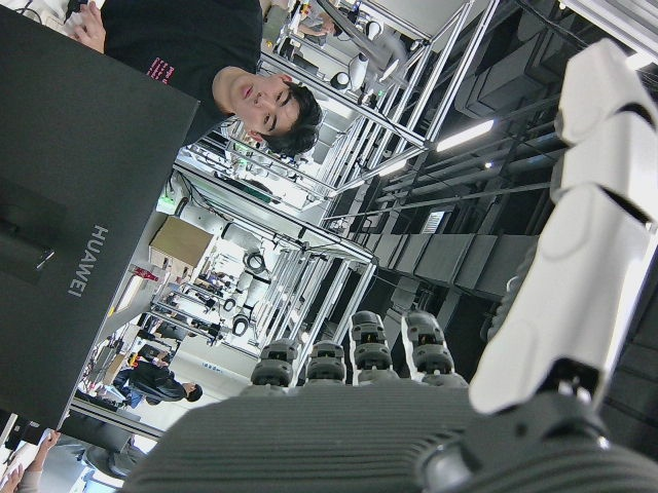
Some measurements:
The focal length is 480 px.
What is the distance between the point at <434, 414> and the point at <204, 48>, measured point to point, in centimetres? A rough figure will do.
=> Approximately 157 centimetres
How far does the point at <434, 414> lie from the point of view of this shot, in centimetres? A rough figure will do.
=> Approximately 10 centimetres
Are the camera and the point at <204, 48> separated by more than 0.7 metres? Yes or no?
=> Yes
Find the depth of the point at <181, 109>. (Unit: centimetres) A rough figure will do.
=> Approximately 64 centimetres
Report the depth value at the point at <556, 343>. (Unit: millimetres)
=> Approximately 88 millimetres
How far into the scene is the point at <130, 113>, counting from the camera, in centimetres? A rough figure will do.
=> Approximately 64 centimetres
